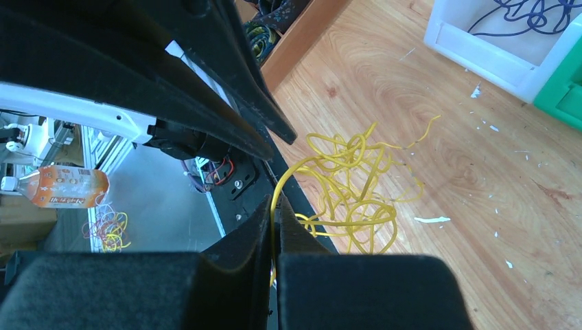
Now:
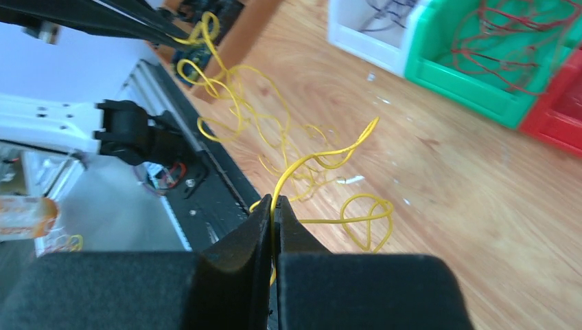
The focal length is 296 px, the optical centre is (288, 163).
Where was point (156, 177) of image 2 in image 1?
[203, 168]
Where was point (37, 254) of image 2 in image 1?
[89, 225]
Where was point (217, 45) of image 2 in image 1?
[282, 32]
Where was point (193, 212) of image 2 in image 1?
[238, 217]
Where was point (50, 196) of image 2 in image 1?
[102, 168]
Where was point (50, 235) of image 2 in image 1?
[99, 209]
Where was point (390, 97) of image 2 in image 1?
[501, 124]
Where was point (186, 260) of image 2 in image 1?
on the gripper
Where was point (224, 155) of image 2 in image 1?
[280, 160]
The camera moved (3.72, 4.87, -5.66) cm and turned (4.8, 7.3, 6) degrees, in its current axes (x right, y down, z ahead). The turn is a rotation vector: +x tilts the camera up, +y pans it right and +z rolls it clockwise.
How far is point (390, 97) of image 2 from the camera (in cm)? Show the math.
In image 1: (501, 124)
Lens distortion: small
Without the rotation = (501, 124) rotated by (-4.8, -7.3, -6) degrees = (443, 133)
Disparity in x = 443 − 390 = 53 px
Pixels from centre = 443 − 288 = 155 px
Depth = (focal length × move right − pixels from centre × move ahead) / disparity = (296 × 3.72 − 155 × (-5.66)) / 53 = (1101.12 − (-877.3)) / 53 = 1978.42 / 53 = 37.3 cm
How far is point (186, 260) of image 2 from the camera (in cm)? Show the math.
In image 1: it moves with the camera, so can't triangulate
Depth ≈ 3.3 cm
